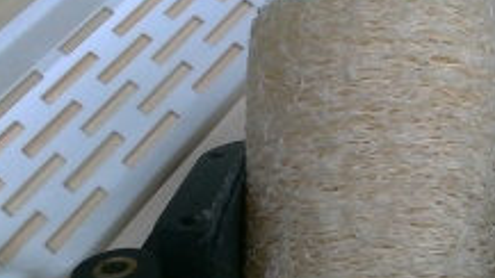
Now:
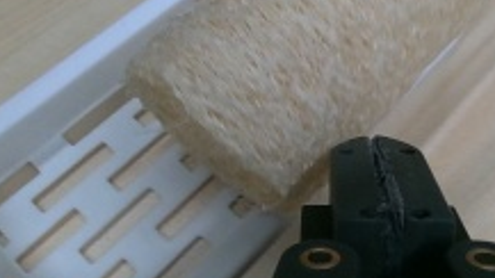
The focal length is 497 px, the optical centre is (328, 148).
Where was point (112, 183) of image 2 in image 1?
[25, 152]
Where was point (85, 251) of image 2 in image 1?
[6, 208]
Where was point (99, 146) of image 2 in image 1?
[12, 125]
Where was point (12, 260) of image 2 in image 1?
out of view
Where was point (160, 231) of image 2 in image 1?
[67, 186]
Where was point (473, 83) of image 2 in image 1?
hidden
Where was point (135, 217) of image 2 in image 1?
[46, 178]
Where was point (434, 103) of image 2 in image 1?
hidden
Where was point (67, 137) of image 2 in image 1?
out of view
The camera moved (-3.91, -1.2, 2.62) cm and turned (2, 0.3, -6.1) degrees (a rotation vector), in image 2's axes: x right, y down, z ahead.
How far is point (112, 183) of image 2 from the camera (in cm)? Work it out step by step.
Match in image 1: (25, 152)
Lens distortion: small
Corrected for the turn = (25, 152) rotated by (-2, -0.3, 6.1) degrees = (22, 137)
Shift in x = 22 - 112 = -90 px
Pixels from centre = 22 - 328 = -306 px
Depth = (focal length * move right - pixels from centre * move ahead) / shift = (497 * (-3.91) - (-306) * 2.62) / (-90) = (-1943.27 - (-801.72)) / (-90) = -1141.55 / (-90) = 12.7 cm
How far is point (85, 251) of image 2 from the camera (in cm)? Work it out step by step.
Match in image 1: (6, 208)
Lens distortion: small
Corrected for the turn = (6, 208) rotated by (-2, -0.3, 6.1) degrees = (-4, 191)
Shift in x = -4 - 85 = -89 px
Pixels from centre = -4 - 328 = -332 px
Depth = (focal length * move right - pixels from centre * move ahead) / shift = (497 * (-3.91) - (-332) * 2.62) / (-89) = (-1943.27 - (-869.84)) / (-89) = -1073.43 / (-89) = 12.1 cm
